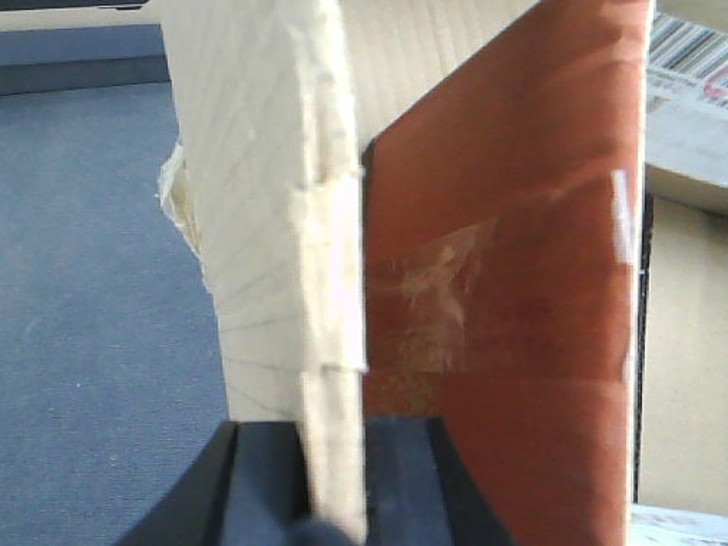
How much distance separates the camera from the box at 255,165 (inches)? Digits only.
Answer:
4.1
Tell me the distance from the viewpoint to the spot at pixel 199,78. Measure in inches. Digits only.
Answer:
5.6
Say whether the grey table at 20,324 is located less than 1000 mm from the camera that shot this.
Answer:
Yes.
